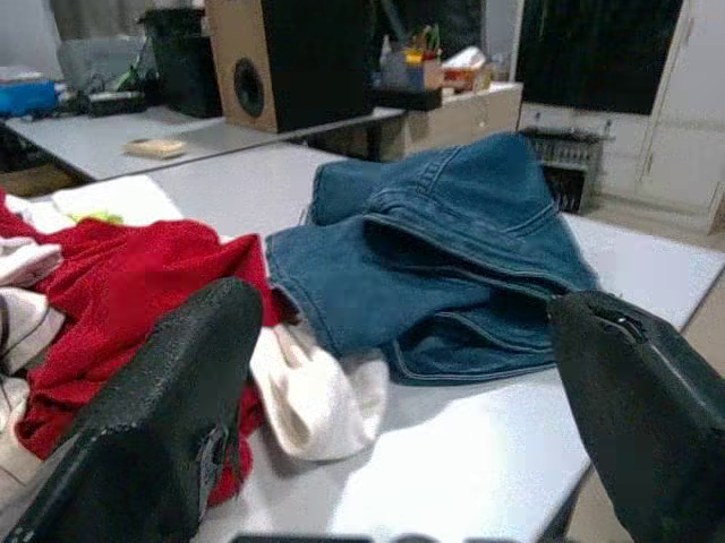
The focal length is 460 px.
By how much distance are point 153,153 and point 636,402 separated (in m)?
0.88

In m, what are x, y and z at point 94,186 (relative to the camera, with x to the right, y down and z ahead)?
(-0.370, -0.120, 0.634)

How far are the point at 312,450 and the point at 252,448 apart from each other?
0.04 m

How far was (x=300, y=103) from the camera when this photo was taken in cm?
91.8

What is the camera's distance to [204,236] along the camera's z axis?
325 mm

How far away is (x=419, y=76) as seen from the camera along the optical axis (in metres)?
1.16

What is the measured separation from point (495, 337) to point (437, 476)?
10.1cm

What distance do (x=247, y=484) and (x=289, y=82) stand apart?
816 mm

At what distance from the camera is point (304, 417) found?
0.732ft

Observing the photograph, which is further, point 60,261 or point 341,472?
point 60,261

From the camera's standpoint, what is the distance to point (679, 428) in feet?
0.21

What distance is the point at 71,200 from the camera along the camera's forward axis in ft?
1.93

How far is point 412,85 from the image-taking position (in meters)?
1.15

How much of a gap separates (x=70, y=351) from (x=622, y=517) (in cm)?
22.8

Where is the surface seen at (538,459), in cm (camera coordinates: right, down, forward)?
(9.0, 9.7, 24.1)

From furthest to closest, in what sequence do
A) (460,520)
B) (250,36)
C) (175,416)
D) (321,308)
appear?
(250,36), (321,308), (460,520), (175,416)

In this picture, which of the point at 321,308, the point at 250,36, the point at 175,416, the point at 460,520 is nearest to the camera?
the point at 175,416

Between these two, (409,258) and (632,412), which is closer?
(632,412)

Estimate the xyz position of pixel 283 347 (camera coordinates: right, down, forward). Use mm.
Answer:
(-46, 42, 266)

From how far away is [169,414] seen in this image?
2.45 inches

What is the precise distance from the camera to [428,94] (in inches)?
41.51

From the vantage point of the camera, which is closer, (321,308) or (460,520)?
(460,520)

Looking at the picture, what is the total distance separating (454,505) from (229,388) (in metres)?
0.18
